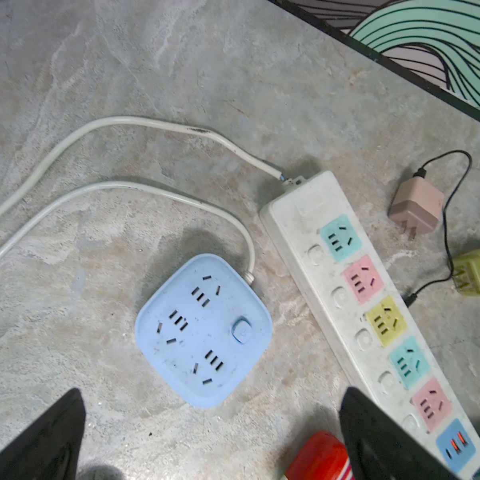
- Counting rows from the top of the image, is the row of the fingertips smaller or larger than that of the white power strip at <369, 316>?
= larger
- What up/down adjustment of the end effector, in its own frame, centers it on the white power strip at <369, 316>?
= 3.2 inches down
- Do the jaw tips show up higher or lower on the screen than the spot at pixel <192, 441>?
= higher
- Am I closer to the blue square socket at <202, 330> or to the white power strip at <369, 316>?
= blue square socket
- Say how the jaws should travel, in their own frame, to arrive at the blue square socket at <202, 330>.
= 0.3 inches to the left, 2.7 inches down, 4.1 inches forward
